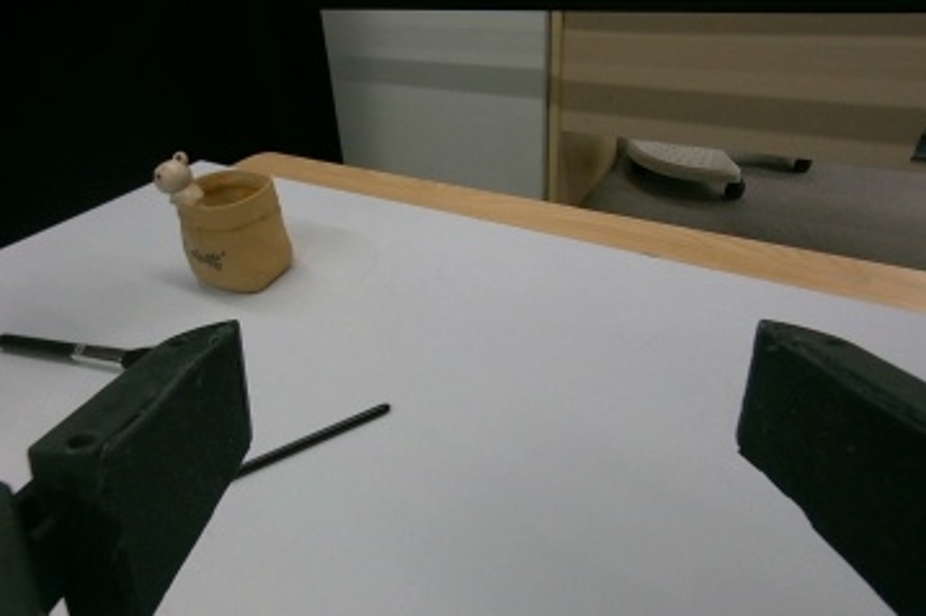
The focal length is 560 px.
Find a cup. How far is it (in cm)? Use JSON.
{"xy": [233, 230], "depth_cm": 41.3}
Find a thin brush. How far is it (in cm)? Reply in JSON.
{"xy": [313, 436], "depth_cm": 31.4}
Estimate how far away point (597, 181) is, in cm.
198.5
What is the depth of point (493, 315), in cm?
39.8
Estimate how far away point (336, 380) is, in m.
0.355
